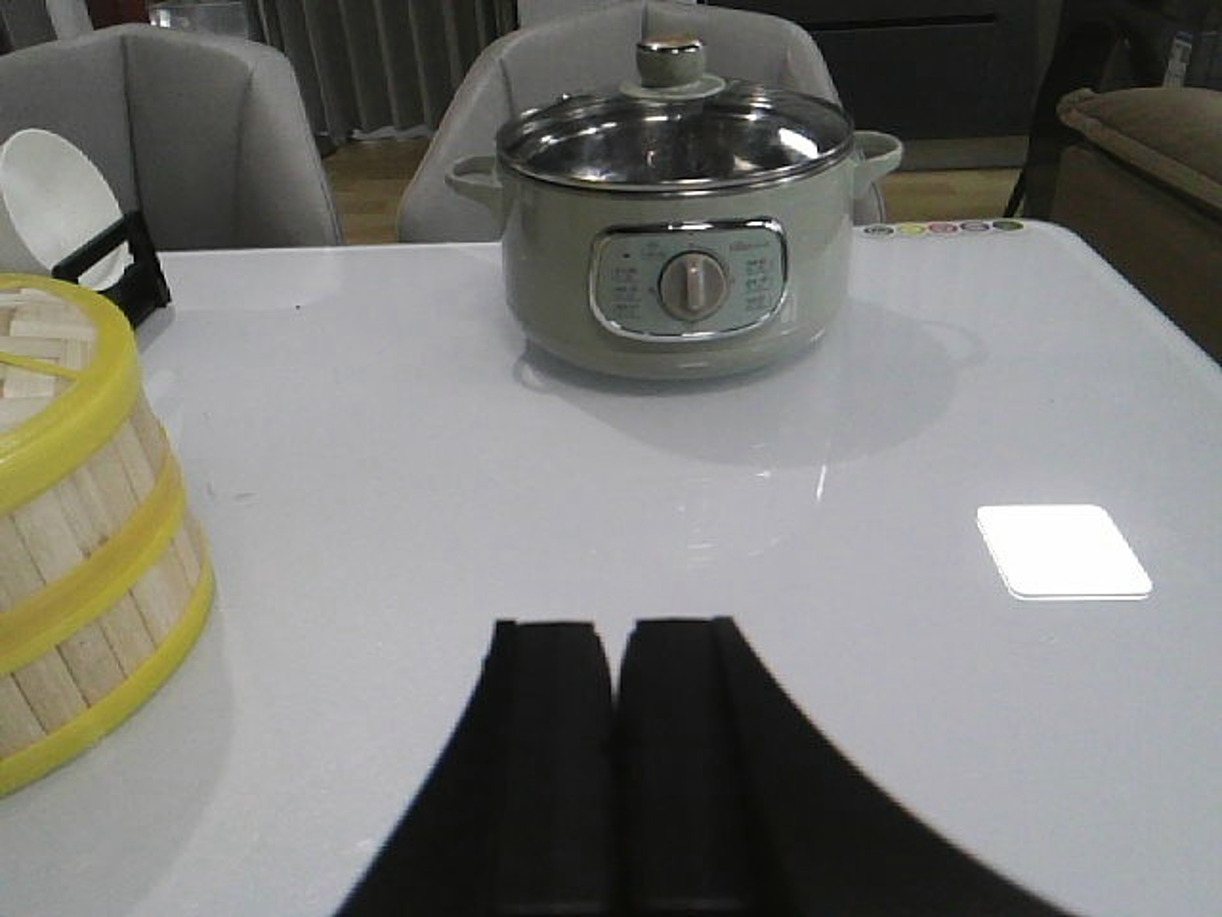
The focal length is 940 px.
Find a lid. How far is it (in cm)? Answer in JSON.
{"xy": [587, 138], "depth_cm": 64.8}
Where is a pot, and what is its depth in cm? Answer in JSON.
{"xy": [673, 209], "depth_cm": 53.5}
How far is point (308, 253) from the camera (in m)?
0.85
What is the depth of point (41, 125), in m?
0.96
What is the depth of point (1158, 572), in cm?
45.1
